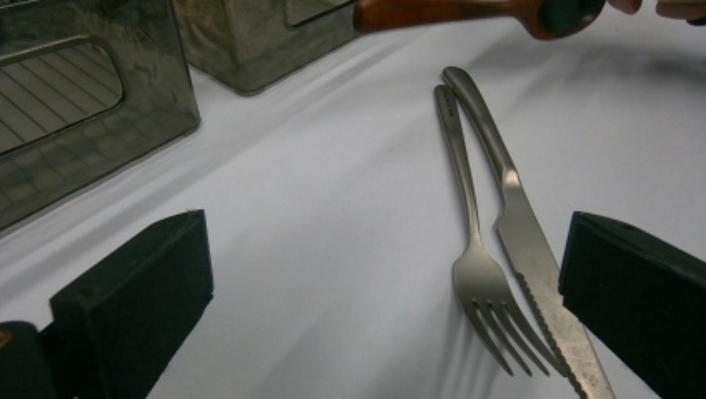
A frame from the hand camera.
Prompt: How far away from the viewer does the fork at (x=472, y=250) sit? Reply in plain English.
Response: Estimated at 165 millimetres.

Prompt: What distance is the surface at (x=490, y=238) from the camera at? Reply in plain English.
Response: It's about 171 millimetres away.

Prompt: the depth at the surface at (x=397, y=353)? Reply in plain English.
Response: Its depth is about 133 millimetres.

